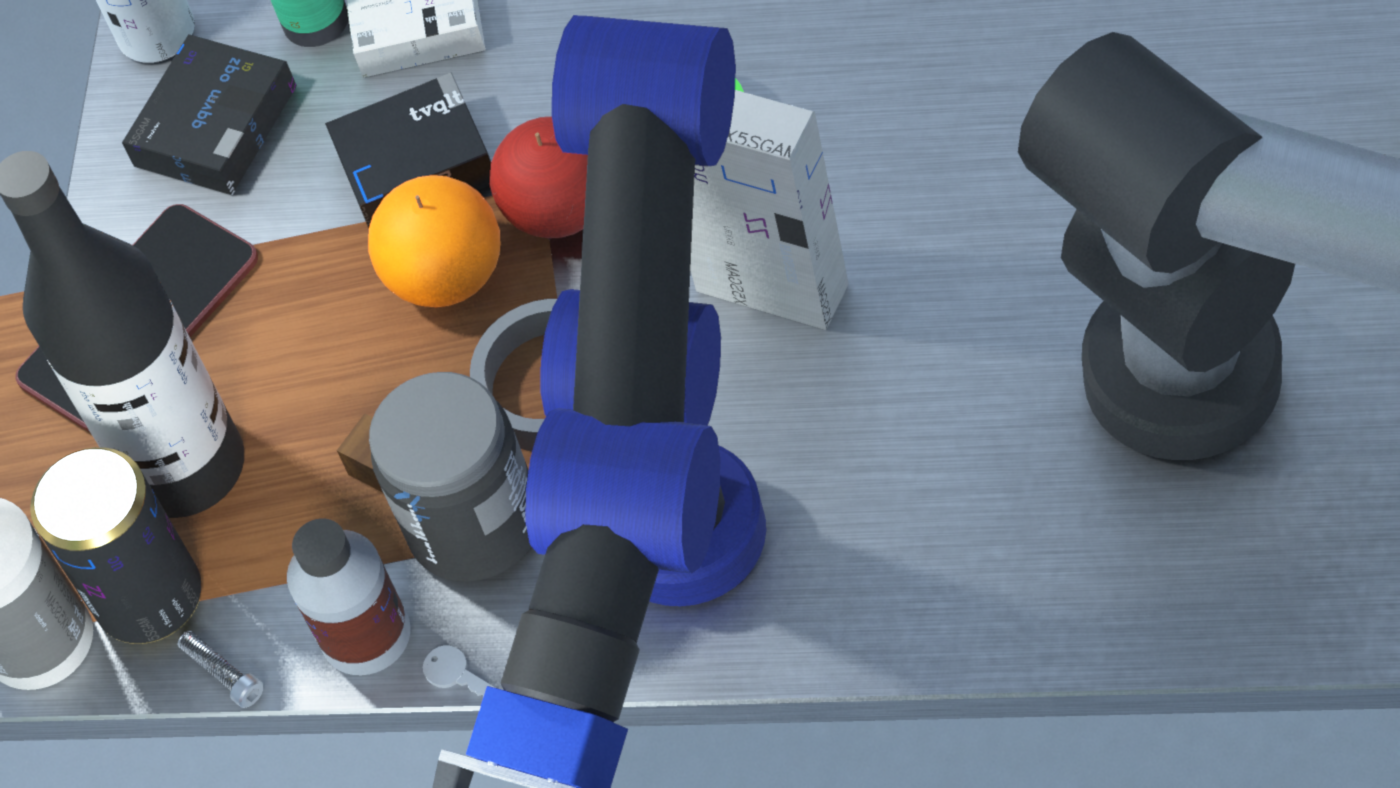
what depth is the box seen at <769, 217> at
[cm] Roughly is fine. Roughly 183 centimetres.
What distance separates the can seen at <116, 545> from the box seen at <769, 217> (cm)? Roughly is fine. ~41 centimetres
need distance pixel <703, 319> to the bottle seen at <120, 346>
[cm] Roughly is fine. About 33 centimetres.
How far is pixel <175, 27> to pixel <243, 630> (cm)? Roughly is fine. Approximately 44 centimetres.
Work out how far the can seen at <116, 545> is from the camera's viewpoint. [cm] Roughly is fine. Around 178 centimetres.
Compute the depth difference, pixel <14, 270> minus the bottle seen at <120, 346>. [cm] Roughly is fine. 144 centimetres behind.
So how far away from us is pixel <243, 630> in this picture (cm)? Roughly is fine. 187 centimetres or so.
